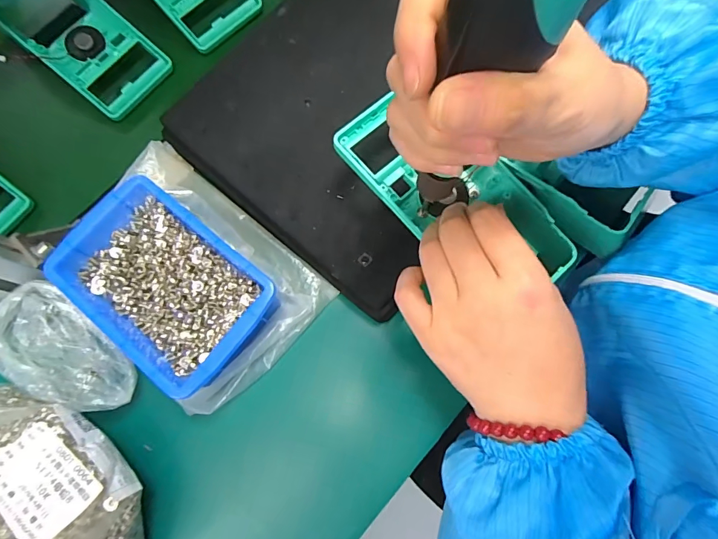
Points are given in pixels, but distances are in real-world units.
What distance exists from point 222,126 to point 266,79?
5.7cm

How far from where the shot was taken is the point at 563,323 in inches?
8.44

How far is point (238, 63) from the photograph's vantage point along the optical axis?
352 millimetres

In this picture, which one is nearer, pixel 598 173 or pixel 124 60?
pixel 598 173

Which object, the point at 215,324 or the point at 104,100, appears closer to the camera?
the point at 215,324

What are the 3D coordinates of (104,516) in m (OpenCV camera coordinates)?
(-0.155, 0.151, 0.252)

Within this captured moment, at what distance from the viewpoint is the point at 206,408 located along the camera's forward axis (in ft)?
0.95

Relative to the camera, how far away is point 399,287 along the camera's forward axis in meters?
0.24

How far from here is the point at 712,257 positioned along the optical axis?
0.748 feet

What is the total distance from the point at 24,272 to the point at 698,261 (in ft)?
1.44

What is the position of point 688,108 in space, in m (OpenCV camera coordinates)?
(0.157, -0.077, 0.197)

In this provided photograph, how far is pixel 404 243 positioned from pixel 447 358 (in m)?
0.10

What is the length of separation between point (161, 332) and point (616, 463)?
293 millimetres

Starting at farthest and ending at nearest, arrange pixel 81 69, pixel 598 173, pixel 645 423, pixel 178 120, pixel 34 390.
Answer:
pixel 81 69
pixel 178 120
pixel 34 390
pixel 598 173
pixel 645 423

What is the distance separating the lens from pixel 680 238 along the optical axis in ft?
0.81

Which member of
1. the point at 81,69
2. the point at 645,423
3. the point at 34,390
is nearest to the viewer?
the point at 645,423

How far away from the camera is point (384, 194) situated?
277 mm

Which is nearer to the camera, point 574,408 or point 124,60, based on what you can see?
point 574,408

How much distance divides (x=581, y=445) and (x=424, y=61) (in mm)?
197

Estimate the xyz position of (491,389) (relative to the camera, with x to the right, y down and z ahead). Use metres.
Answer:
(0.074, 0.067, 0.230)

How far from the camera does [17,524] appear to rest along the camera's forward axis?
0.23 meters

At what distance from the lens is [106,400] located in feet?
0.95

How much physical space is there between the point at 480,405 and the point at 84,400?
0.27 meters
